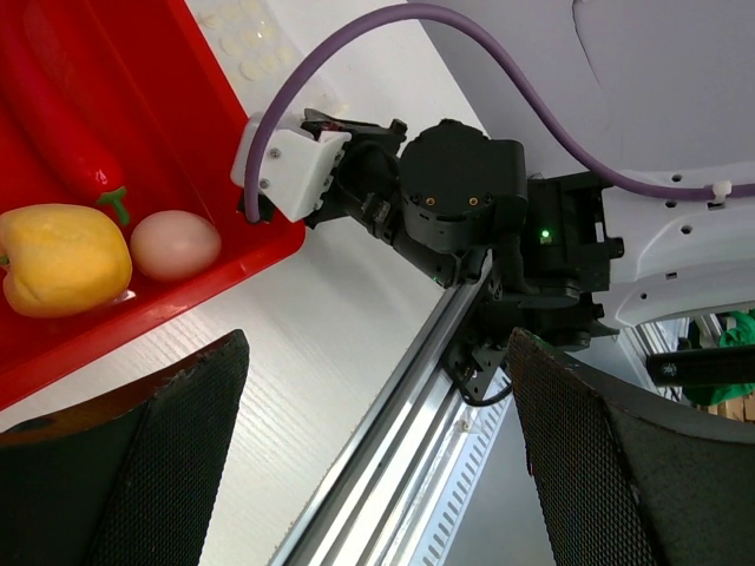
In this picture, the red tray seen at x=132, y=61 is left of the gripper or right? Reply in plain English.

Compared with the jaws, the red tray is off to the left.

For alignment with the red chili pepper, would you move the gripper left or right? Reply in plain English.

Horizontally, the red chili pepper is offset from the gripper to the left.

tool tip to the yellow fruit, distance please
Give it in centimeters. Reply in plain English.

The distance separating the yellow fruit from the fingertips is 18.1 cm.

